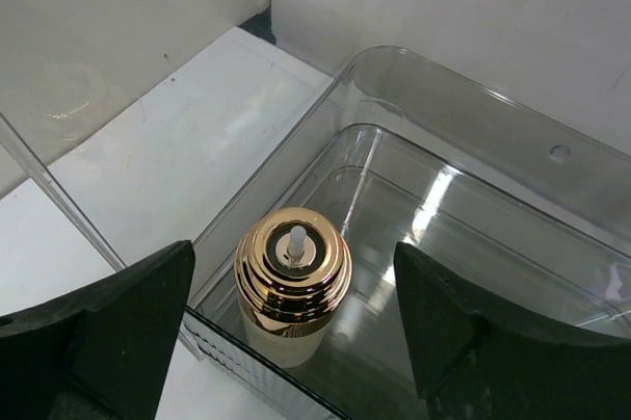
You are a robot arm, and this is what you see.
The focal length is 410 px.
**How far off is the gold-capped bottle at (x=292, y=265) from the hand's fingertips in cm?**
3.6

